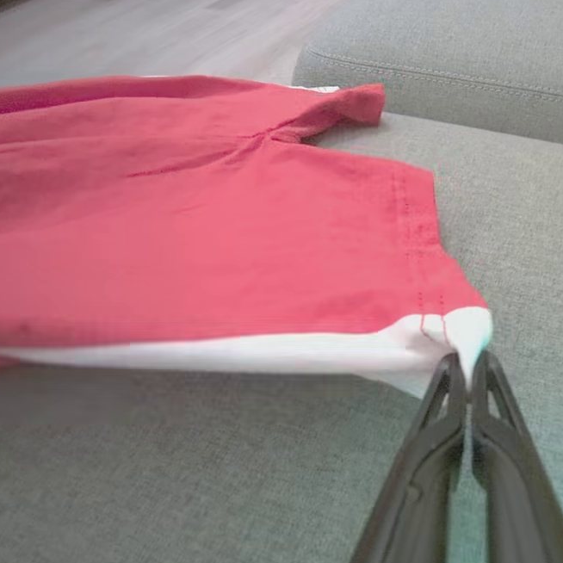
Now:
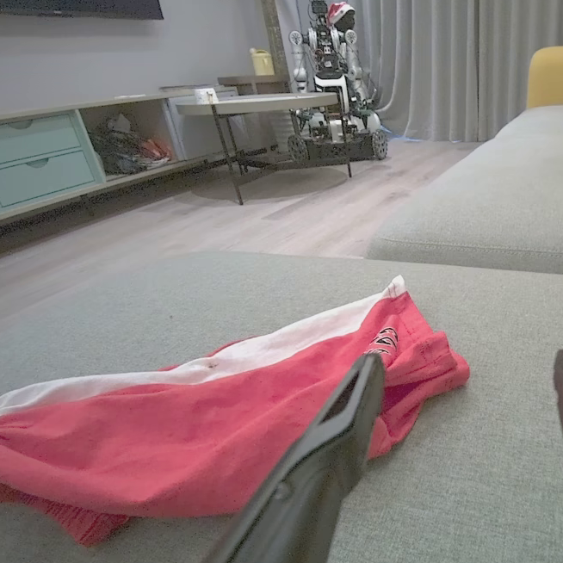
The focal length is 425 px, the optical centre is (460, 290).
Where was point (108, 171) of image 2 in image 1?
out of view
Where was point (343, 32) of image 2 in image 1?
out of view
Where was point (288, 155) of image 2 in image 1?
out of view
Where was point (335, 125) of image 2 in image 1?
out of view
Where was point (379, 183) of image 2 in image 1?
out of view
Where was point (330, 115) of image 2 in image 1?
out of view
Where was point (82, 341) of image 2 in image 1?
out of view
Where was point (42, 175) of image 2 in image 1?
out of view
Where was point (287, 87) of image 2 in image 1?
out of view
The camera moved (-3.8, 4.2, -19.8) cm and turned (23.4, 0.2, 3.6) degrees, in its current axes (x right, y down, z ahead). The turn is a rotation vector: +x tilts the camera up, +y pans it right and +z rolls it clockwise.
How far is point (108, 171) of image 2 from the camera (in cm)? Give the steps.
Match in image 1: out of view, so can't triangulate
Depth ≈ 189.2 cm
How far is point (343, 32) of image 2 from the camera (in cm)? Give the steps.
Match in image 1: out of view, so can't triangulate
Depth ≈ 247.3 cm
